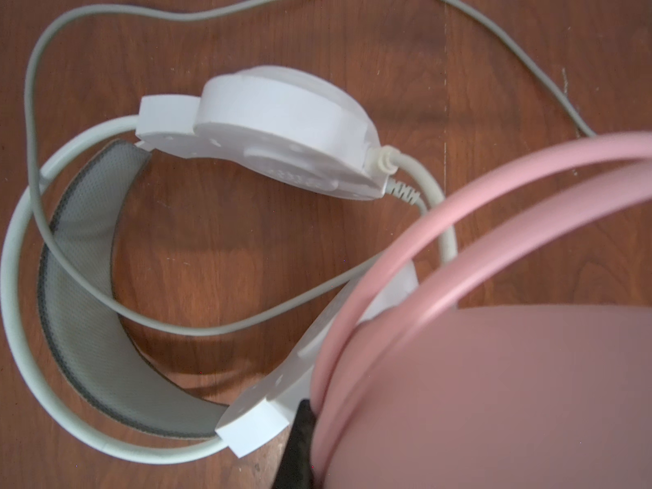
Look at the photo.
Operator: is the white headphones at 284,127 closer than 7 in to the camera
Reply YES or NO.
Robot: YES
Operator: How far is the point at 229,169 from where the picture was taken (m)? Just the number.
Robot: 0.197
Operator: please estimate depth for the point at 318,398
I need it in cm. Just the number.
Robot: 6.8
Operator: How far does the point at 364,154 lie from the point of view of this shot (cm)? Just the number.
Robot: 11.3
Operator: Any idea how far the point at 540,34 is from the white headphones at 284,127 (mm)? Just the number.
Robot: 243
